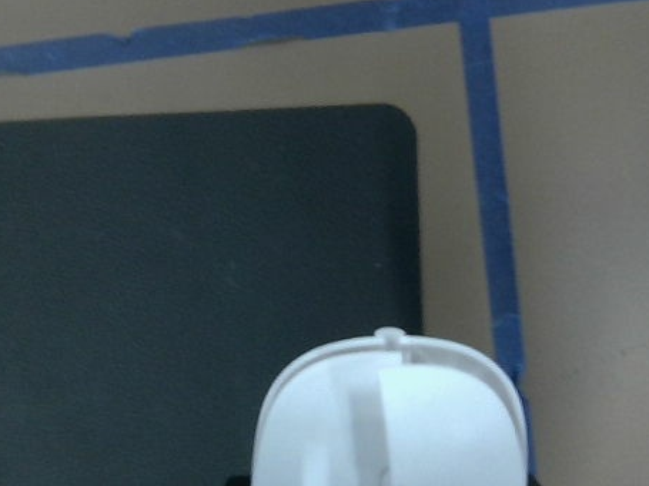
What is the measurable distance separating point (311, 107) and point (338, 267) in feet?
0.17

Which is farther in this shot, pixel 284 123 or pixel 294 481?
pixel 284 123

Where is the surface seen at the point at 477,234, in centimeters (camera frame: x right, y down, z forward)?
(5.1, -0.3, 22.0)

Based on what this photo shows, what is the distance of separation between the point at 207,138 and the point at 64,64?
5.1 cm

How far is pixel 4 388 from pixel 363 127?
0.491ft

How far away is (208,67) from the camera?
21.5 centimetres

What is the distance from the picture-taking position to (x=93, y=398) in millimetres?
225

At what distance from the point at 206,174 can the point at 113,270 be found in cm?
4.5

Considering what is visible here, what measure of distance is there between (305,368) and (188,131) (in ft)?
0.37

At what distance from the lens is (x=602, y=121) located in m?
0.22

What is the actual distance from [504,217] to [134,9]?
13.7 centimetres

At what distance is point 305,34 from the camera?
21.4 centimetres

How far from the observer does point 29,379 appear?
0.22 m

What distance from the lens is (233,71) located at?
0.21 meters

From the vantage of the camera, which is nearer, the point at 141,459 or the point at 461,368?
the point at 461,368

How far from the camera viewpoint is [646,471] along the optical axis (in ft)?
0.75

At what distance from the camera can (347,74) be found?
21.5cm

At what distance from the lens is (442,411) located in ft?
0.42

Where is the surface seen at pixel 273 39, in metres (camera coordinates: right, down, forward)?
(-0.016, -0.065, 0.214)

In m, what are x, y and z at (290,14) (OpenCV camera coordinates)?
(-0.011, -0.073, 0.213)

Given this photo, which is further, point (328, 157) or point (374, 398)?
point (328, 157)
